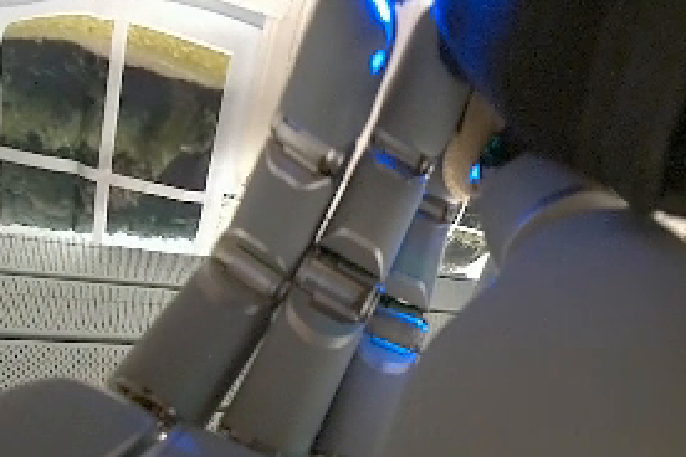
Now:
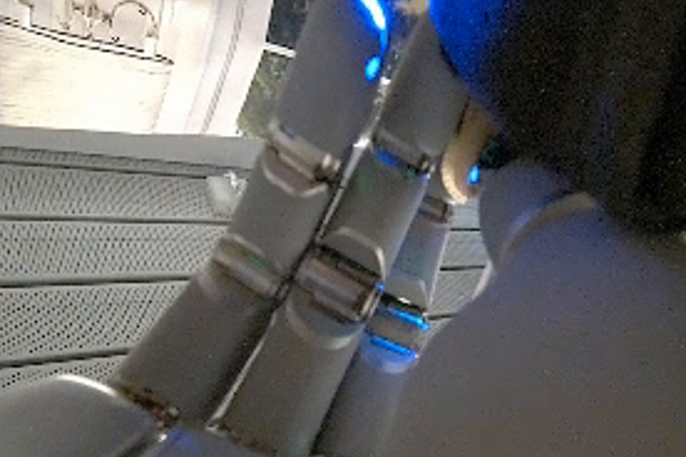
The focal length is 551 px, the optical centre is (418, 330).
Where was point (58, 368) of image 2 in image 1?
hidden
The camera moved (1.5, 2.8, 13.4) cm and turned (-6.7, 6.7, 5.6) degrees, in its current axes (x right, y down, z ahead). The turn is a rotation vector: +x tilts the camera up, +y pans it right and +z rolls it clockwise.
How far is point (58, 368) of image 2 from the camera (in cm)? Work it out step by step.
Same point in image 1: hidden, so can't triangulate
Depth by eye ≈ 106.1 cm
